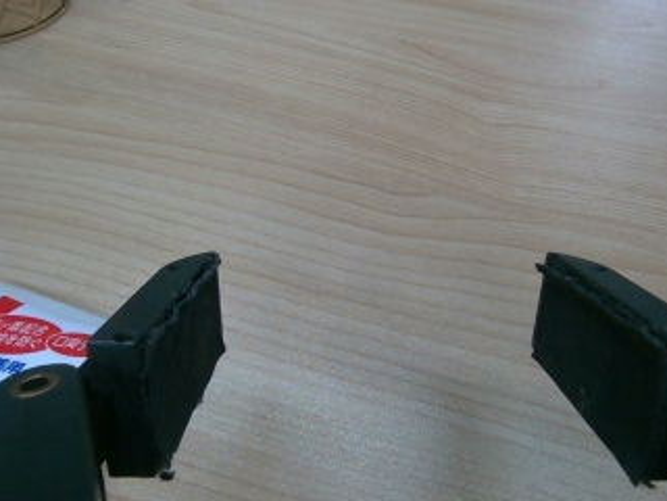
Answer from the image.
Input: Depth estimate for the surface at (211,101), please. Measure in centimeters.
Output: 19.9 cm
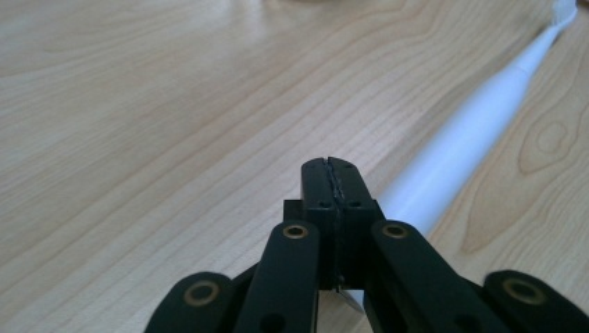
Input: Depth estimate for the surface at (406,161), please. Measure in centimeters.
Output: 15.6 cm
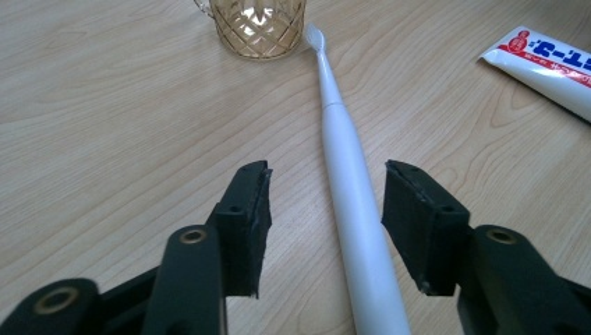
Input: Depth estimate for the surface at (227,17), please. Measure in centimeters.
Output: 21.5 cm
